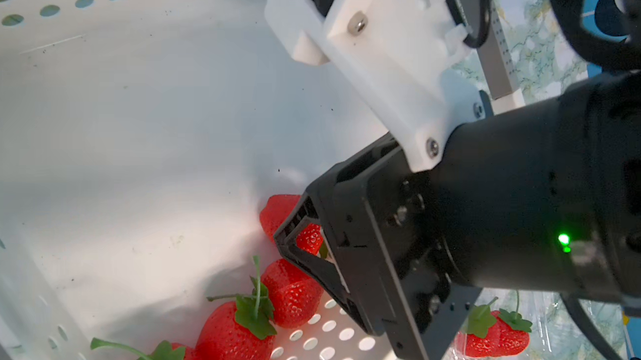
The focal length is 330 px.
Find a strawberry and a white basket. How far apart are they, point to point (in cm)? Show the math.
Strawberry: pixel (294, 288), depth ≈ 18.9 cm
White basket: pixel (92, 138), depth ≈ 17.1 cm
Gap across the image ≈ 12.9 cm
Depth gap = 18.9 - 17.1 = 1.8 cm
Straight-line distance = sqrt(gap across the image^2 + depth gap^2) = sqrt(12.9^2 + 1.8^2) = 13.0 cm
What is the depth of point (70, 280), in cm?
16.4
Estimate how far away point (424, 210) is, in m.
0.117
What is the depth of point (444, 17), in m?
0.109
